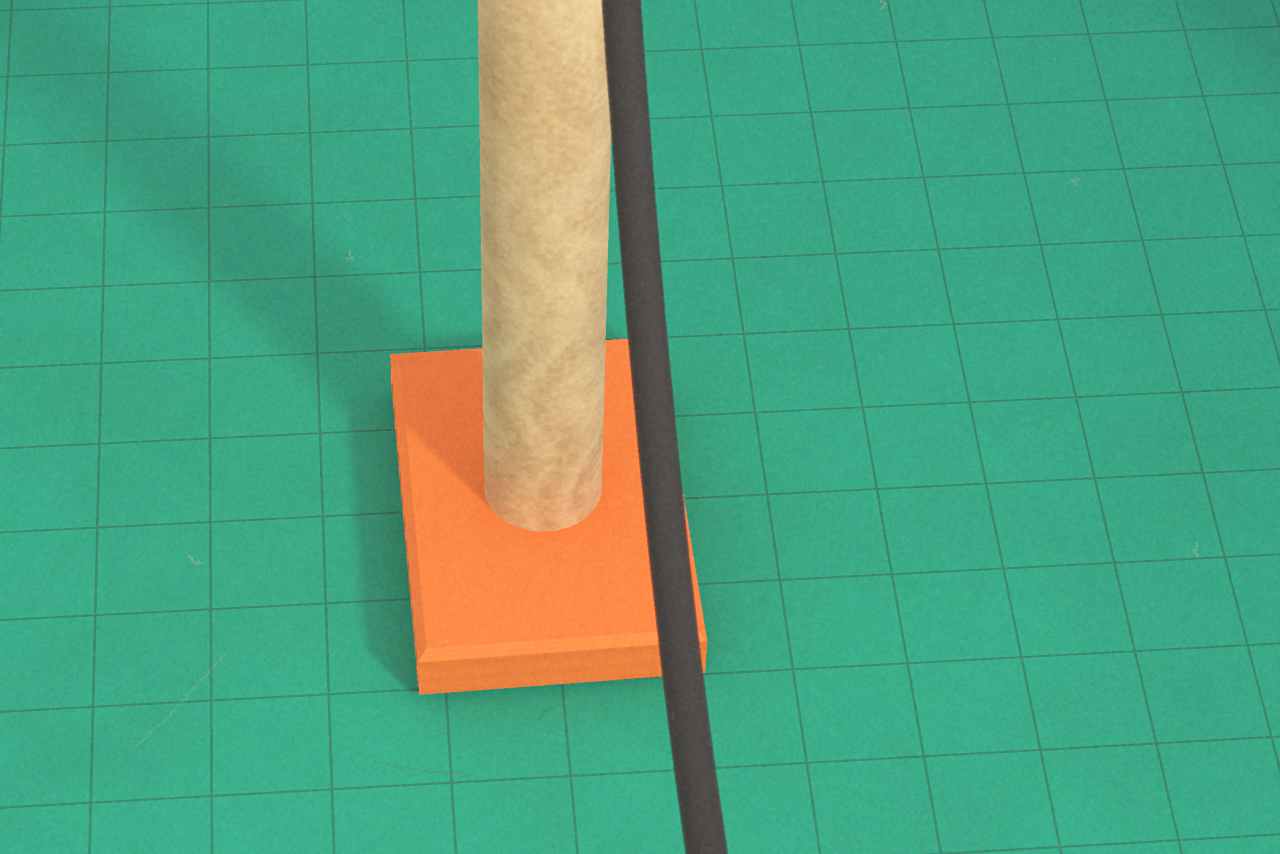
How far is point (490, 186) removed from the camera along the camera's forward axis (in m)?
0.669

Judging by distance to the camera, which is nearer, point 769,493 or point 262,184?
point 769,493

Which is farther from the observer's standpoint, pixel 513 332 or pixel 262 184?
pixel 262 184

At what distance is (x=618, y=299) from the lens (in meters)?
0.806

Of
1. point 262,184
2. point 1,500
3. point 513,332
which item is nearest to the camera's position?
point 513,332

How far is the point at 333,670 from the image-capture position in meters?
0.731

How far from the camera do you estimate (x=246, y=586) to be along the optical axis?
29.35 inches

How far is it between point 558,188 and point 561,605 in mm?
104

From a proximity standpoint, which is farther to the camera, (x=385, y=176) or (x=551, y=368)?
(x=385, y=176)

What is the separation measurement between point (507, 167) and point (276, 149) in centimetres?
18.8

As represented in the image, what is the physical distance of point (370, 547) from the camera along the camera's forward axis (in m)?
0.754

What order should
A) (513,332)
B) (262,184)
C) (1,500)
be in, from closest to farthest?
(513,332), (1,500), (262,184)

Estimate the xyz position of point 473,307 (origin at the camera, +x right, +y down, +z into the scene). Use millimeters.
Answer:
(-39, -28, 803)

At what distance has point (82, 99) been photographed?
33.36 inches

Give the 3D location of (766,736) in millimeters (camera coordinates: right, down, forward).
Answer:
(27, 65, 722)

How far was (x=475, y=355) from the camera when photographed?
0.772m

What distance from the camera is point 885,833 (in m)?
0.706

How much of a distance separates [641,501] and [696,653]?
0.877 feet

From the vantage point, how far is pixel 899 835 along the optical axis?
70.6 cm

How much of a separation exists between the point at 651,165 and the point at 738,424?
0.286 m

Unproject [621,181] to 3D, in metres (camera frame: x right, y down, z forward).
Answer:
(-0.003, -0.036, 0.497)

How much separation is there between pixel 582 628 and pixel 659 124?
0.173m

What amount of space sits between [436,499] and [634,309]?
25.6 cm
